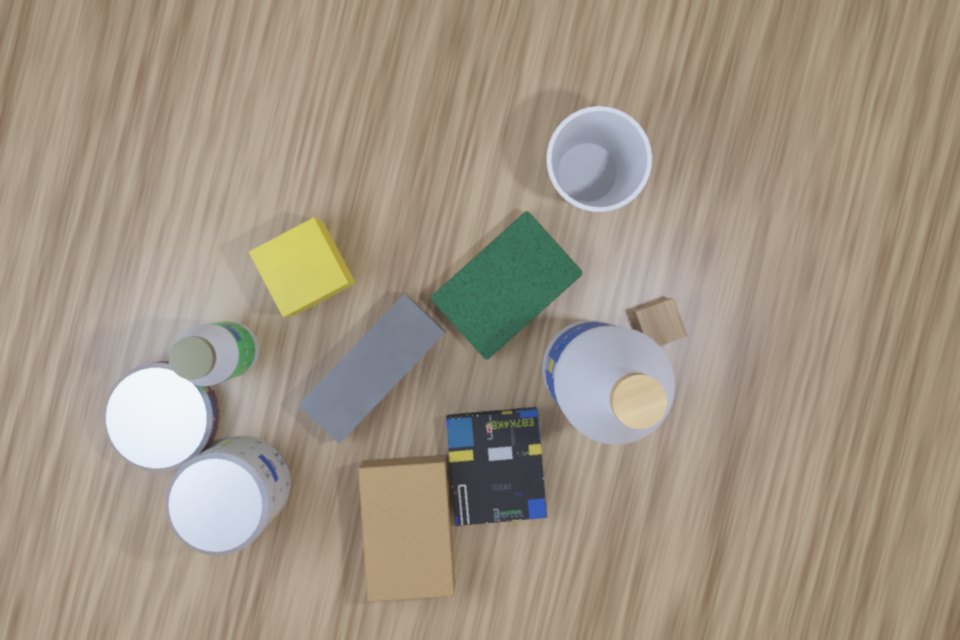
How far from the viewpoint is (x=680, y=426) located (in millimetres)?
972

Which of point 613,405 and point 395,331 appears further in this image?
point 395,331

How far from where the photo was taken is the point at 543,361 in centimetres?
96.4

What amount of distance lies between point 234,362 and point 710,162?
403 mm

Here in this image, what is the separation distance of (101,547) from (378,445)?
237mm

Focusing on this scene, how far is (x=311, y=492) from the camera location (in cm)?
97.3

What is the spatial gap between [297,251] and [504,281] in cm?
16.0

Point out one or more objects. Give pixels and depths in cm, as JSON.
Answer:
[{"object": "block", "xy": [302, 267], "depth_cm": 91.4}, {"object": "sponge", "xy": [506, 285], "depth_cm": 94.3}]

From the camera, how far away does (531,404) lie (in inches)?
38.27

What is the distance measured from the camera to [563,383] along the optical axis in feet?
2.552

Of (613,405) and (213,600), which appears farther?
(213,600)

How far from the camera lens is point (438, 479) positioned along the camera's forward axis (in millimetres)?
927

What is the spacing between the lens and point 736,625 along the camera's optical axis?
0.976m

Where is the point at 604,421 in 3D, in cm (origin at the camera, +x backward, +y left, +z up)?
(-74.9, -7.7, -6.3)

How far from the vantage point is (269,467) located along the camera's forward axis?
2.977 ft

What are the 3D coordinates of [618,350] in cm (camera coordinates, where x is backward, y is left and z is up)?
(-75.4, -8.6, -1.9)

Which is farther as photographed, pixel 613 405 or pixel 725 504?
pixel 725 504

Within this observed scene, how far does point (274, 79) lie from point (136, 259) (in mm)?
181
